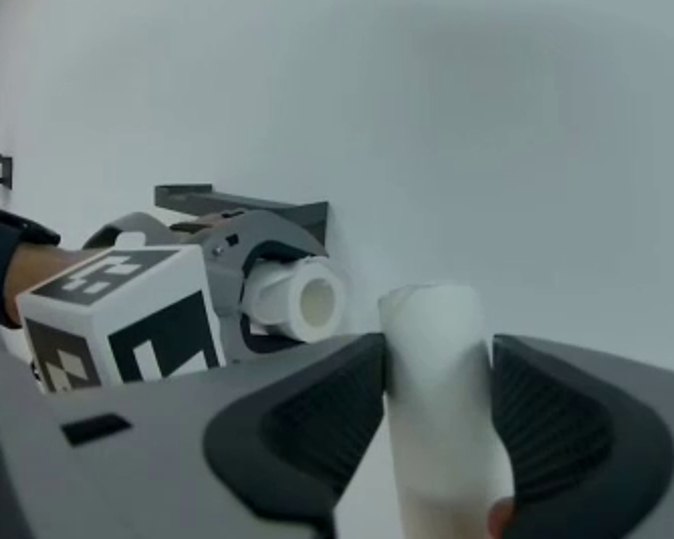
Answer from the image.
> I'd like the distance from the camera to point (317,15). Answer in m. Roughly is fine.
~0.28 m
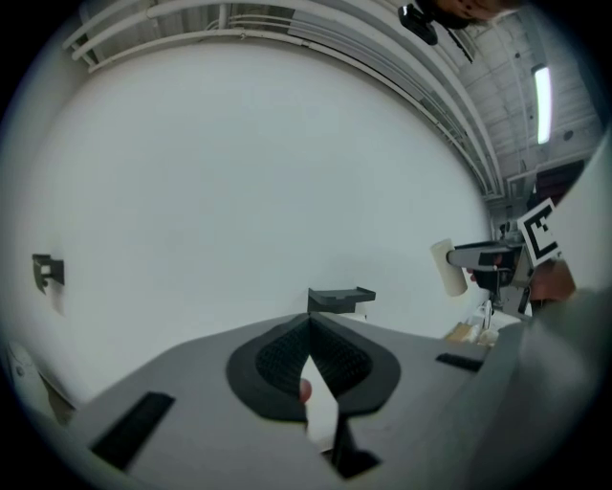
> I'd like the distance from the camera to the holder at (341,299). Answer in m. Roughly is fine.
~0.32 m
